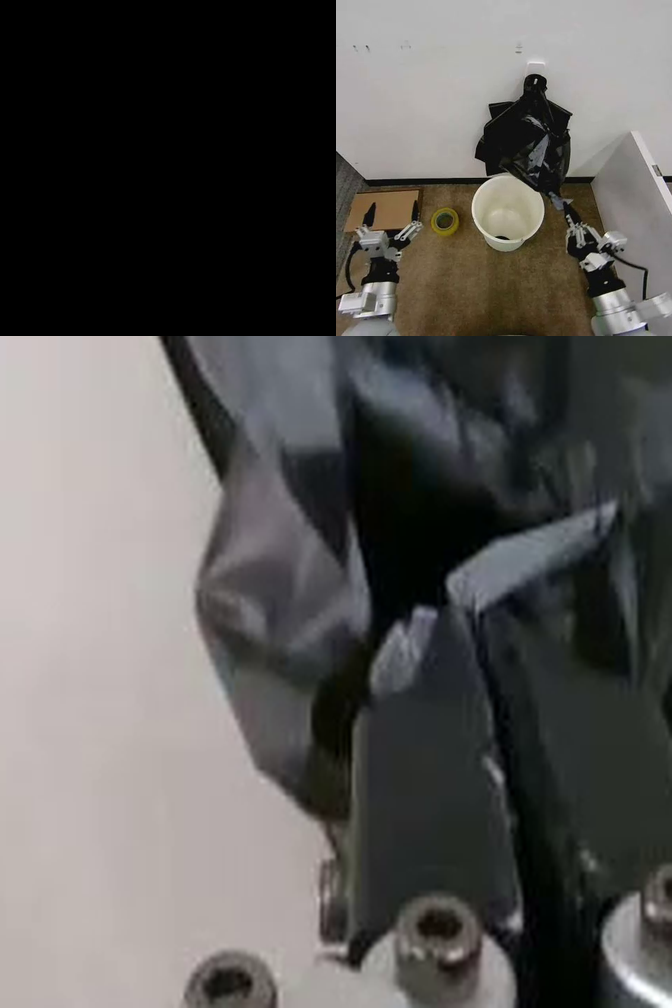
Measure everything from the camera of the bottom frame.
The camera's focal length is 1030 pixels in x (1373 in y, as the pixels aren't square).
* **the spot at pixel [128, 451] depth estimate (cm):** 48.2
* **depth to the spot at pixel [207, 775] (cm):** 54.5
* **distance between the spot at pixel [176, 876] and the spot at pixel [112, 622] (cm):** 12.1
